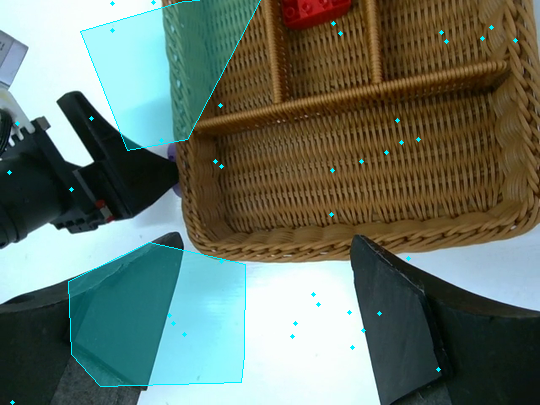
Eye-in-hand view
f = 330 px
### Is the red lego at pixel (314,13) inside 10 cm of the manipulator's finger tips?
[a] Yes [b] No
[b]

